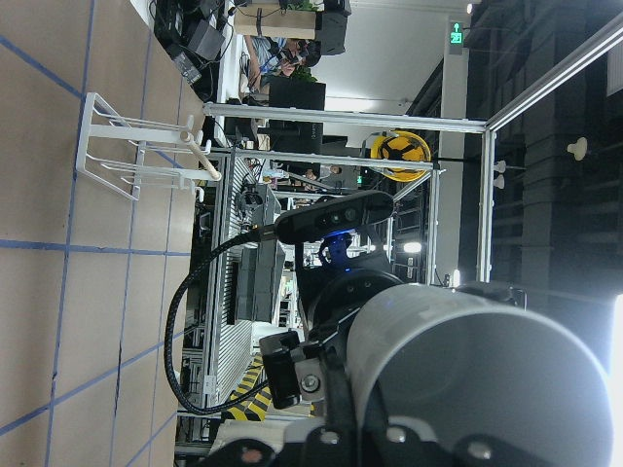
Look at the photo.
How much more distant than the surface at 277,370 is the surface at 211,19?
Answer:
approx. 109.8 centimetres
How far apart are the surface at 277,370 and the surface at 107,68 in real space, point to point?
Answer:
approx. 75.1 centimetres
How far is the surface at 61,430 from where the picture was taken?
Answer:
approx. 71.9 centimetres
nearer the camera? the surface at 107,68 or the surface at 145,293
Answer:
the surface at 107,68
Q: distance between the surface at 145,293 and the surface at 211,19?
Answer:
approx. 81.5 centimetres
How far is the surface at 105,345 from where the picture was taken?
Answer:
approx. 85.9 centimetres
Report the depth value at the surface at 169,453.
Answer:
approx. 132.1 centimetres
